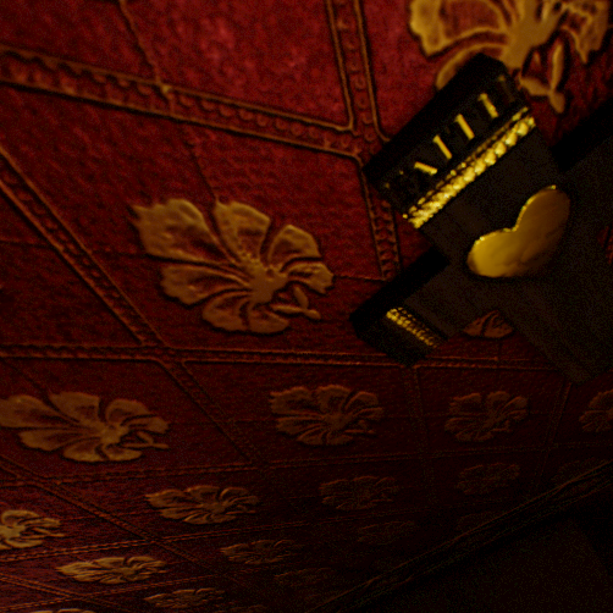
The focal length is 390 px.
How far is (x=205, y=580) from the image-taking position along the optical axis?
3.84ft

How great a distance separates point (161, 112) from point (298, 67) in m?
0.12

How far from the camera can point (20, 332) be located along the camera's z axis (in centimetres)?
45

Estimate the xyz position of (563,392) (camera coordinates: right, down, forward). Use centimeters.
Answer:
(54, 18, 82)

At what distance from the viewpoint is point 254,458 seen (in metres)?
0.75

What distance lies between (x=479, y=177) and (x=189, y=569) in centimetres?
119

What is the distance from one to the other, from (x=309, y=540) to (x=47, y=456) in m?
0.77

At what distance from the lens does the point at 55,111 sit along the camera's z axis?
1.02ft

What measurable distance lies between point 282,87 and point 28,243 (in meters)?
0.28

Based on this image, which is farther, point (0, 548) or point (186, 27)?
point (0, 548)

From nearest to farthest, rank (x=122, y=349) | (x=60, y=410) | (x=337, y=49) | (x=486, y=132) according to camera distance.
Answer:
(x=337, y=49) → (x=486, y=132) → (x=122, y=349) → (x=60, y=410)

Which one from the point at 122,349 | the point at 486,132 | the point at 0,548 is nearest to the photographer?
the point at 486,132

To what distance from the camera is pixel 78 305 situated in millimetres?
443

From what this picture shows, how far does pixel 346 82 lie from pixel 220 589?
144 cm

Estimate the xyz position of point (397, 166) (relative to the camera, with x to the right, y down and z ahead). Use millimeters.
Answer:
(85, -130, 354)

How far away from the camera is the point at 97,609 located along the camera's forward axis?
115 cm

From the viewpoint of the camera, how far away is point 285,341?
0.55m

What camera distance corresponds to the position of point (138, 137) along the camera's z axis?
0.34 m

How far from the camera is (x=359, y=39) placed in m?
0.31

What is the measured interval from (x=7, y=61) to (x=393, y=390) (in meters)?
0.63

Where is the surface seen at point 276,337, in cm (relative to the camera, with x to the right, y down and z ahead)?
(-4, 4, 54)

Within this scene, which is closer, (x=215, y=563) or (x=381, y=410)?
(x=381, y=410)

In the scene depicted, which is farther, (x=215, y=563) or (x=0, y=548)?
(x=215, y=563)
